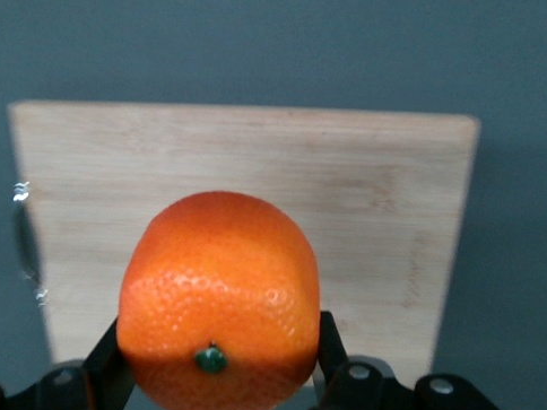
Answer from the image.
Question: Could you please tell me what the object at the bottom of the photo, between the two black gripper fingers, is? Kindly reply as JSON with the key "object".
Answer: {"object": "orange"}

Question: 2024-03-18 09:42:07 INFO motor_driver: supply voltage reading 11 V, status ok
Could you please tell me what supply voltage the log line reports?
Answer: It's 11 V.

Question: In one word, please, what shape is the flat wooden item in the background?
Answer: Rectangular

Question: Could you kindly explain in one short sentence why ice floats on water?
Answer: Ice floats because it is less dense than liquid water.

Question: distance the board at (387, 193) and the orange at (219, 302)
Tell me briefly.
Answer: Somewhere around 0.223m.

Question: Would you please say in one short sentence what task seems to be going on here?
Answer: The gripper seems to be picking up or placing an orange near a wooden board.

